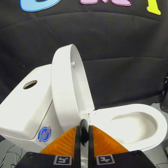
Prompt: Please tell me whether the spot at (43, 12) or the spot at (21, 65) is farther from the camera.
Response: spot at (21, 65)

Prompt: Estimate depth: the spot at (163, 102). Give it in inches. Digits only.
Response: 40.3

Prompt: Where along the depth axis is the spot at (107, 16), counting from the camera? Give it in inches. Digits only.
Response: 21.4

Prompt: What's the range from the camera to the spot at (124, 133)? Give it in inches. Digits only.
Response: 22.5

